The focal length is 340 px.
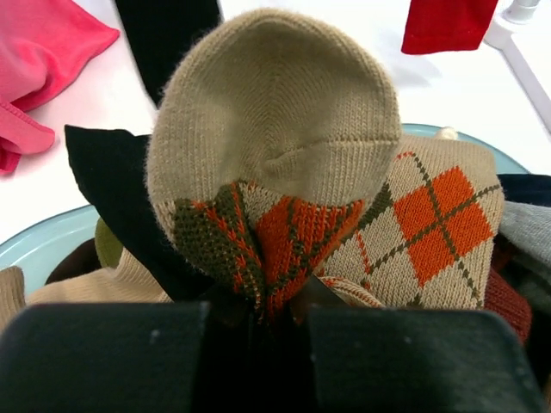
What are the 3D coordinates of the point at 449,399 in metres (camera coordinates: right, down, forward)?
(0.015, 0.017, 0.029)

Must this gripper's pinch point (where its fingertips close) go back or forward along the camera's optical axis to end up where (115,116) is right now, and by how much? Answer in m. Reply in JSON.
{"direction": "forward", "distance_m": 0.202}

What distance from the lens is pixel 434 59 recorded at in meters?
0.403

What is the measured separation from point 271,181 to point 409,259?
0.193 feet

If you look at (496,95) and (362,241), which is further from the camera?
(496,95)

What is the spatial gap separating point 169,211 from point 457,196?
10.4 centimetres

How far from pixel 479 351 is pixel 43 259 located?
31.5 cm

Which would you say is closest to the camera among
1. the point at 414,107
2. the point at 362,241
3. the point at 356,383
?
the point at 356,383

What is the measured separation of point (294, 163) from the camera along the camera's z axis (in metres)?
0.082

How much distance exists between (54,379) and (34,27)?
0.474m

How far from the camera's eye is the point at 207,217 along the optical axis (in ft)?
0.255

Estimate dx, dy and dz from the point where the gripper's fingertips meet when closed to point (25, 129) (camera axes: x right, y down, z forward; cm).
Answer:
(-21.2, -8.6, 13.7)

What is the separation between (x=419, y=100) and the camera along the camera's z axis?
1.202 ft

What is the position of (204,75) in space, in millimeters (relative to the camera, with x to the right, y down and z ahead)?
(-14, -26, 67)

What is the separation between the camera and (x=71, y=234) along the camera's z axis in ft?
0.915

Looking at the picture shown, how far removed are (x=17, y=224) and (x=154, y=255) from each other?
24.7cm

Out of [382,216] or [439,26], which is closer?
[382,216]

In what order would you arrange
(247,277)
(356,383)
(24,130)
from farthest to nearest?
1. (24,130)
2. (247,277)
3. (356,383)

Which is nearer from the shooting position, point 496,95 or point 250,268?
point 250,268

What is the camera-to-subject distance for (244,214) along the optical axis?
8.6 centimetres

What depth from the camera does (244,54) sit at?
6.7cm

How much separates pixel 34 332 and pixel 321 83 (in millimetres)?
63

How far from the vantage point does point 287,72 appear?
2.78 inches

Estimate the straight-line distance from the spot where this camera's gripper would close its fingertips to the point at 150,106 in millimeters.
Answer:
279

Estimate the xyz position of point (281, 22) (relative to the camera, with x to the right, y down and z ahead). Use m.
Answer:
(0.001, -0.034, 0.061)

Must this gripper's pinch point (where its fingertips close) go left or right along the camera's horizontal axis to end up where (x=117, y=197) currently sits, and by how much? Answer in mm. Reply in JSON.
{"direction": "left", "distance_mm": 51}

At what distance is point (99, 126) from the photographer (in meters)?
0.344
